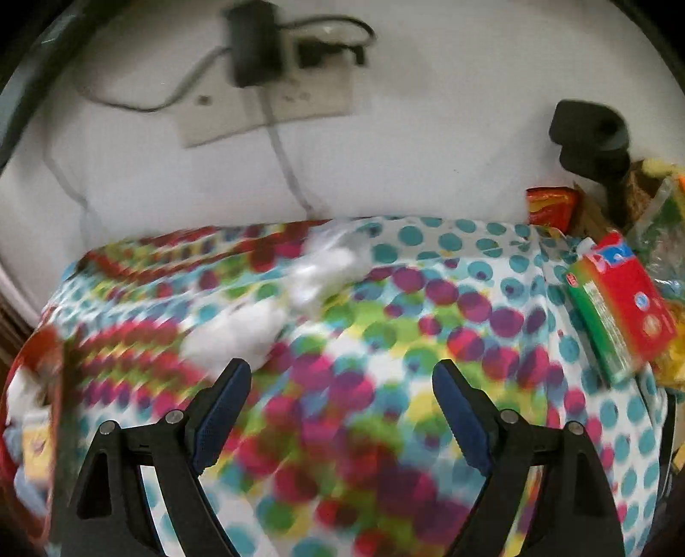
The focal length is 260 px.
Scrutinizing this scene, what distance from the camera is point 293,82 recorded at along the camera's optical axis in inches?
6.44

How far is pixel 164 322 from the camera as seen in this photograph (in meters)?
0.212

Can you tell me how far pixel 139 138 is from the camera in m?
0.194

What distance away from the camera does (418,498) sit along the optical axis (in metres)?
0.106

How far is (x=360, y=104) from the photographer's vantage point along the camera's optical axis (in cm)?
18.3

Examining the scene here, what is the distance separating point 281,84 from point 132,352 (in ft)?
0.916

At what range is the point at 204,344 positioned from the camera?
0.483ft

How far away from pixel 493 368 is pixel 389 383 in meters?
0.072

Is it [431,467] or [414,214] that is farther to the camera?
[414,214]

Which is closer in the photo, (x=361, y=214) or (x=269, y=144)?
(x=269, y=144)

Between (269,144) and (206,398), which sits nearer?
(206,398)

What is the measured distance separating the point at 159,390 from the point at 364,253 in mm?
203

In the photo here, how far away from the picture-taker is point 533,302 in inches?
6.30

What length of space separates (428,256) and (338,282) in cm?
8.8

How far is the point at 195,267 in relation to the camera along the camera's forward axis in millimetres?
254

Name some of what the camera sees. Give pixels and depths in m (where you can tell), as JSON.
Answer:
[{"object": "socket plate", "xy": [278, 110], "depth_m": 0.184}, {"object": "red-and-green carton", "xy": [620, 304]}, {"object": "polka-dot cloth", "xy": [428, 334], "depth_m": 0.175}]

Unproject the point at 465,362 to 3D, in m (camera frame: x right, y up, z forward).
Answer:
(0.082, -0.048, 0.157)

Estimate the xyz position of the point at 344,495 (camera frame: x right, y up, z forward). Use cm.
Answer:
(0.2, -11.3, 11.3)
